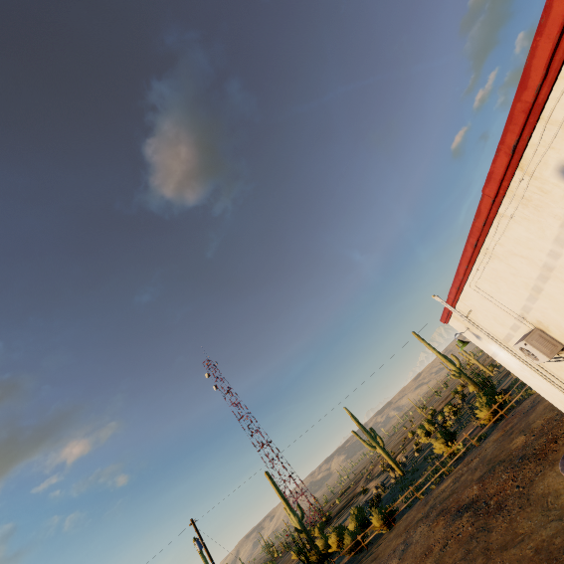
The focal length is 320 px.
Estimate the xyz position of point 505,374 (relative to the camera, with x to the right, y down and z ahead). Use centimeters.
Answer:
(2881, 1187, 4116)

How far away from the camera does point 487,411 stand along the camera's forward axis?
21313 mm

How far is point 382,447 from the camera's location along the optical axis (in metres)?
40.2

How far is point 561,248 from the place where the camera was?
4.34 metres

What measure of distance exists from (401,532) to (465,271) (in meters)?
18.4

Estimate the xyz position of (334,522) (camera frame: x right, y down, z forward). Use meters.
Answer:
(11.40, 51.51, 68.32)

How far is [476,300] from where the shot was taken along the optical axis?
309 inches

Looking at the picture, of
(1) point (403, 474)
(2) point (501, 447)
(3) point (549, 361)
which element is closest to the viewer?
(3) point (549, 361)

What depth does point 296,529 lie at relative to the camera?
31.4 meters

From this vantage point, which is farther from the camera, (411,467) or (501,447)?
(411,467)

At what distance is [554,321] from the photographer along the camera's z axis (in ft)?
19.4

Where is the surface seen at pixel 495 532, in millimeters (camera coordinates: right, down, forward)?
(6273, 7332, 9383)

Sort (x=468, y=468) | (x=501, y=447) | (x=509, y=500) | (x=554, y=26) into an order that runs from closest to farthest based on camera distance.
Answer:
1. (x=554, y=26)
2. (x=509, y=500)
3. (x=501, y=447)
4. (x=468, y=468)

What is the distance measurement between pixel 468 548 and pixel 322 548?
2533 centimetres

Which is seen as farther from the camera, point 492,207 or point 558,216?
point 492,207

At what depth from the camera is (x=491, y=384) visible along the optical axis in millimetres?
37812

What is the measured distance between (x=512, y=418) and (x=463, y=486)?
20.1ft

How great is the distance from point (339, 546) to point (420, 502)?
11535 millimetres

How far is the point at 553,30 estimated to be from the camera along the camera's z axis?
2.48 m

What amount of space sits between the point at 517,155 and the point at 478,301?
199 inches

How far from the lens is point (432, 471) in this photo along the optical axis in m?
23.8

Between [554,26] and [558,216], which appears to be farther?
[558,216]

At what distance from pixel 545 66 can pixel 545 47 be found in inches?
6.3
